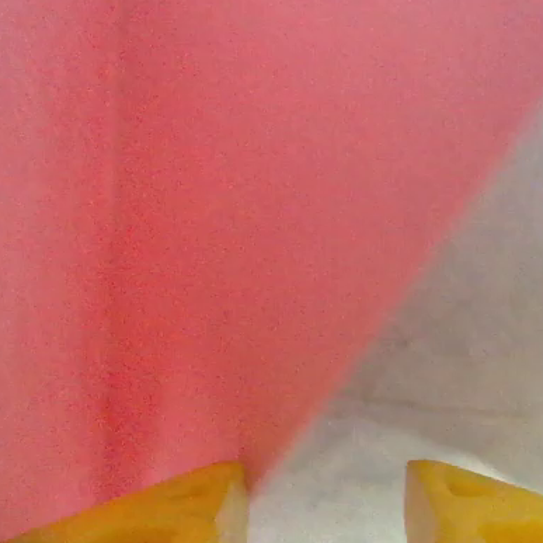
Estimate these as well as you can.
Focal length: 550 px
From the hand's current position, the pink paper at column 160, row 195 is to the left.
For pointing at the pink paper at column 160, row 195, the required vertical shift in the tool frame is up.
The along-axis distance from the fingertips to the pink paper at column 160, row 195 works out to 0.05 m.
